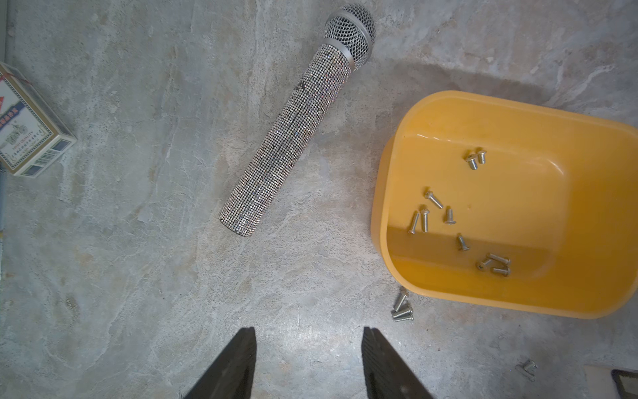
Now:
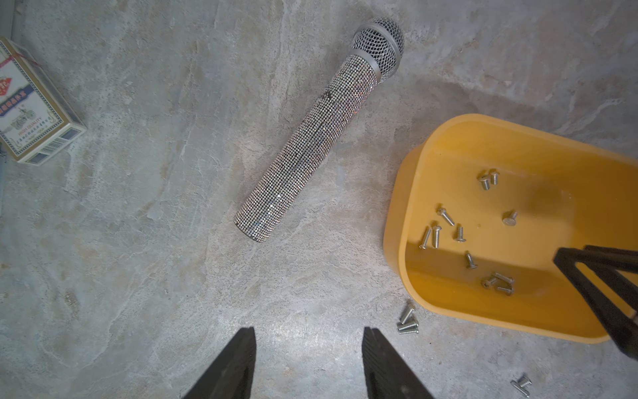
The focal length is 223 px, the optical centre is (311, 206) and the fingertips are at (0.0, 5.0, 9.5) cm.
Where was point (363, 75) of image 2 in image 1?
[335, 63]
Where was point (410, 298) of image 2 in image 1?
[401, 285]
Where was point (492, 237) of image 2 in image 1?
[484, 218]
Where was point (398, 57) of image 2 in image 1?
[370, 42]
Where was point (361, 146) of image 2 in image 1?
[343, 136]
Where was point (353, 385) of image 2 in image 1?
[350, 376]
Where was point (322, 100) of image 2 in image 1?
[296, 91]
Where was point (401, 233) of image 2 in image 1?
[381, 217]
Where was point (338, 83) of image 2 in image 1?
[311, 73]
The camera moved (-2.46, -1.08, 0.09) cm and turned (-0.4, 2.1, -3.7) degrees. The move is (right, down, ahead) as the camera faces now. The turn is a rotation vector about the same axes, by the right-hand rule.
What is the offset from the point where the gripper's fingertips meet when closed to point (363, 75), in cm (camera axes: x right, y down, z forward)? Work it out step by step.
Same point in image 1: (335, 63)
Lens distortion: small
Corrected for the turn = (335, 63) rotated by (0.4, -2.1, 3.7) degrees = (336, 63)
Disparity in x = 336 - 363 = -27 px
Pixels from centre = 336 - 311 = 25 px
Depth = (focal length × move right - pixels from centre × move ahead) / disparity = (223 × (-2.46) - 25 × 0.09) / (-27) = (-548.58 - 2.25) / (-27) = -550.83 / (-27) = 20.4 cm
Right of the camera ≈ 4.7 cm
Down from the camera ≈ -11.3 cm
From the fingertips = (right, down, depth) - fingertips = (4.7, -11.3, 20.4) - (0.0, 5.0, 9.5) = (4.7, -16.3, 10.9) cm
Between the fingers? no
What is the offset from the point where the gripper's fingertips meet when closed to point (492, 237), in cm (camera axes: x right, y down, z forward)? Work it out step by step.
Same point in image 1: (484, 218)
Lens distortion: small
Corrected for the turn = (484, 218) rotated by (0.4, -2.1, 3.7) degrees = (470, 227)
Disparity in x = 470 - 492 = -22 px
Pixels from centre = 470 - 311 = 159 px
Depth = (focal length × move right - pixels from centre × move ahead) / disparity = (223 × (-2.46) - 159 × 0.09) / (-22) = (-548.58 - 14.31) / (-22) = -562.89 / (-22) = 25.6 cm
Right of the camera ≈ 20.8 cm
Down from the camera ≈ 3.3 cm
From the fingertips = (right, down, depth) - fingertips = (20.8, 3.3, 25.6) - (0.0, 5.0, 9.5) = (20.8, -1.7, 16.1) cm
Between the fingers? no
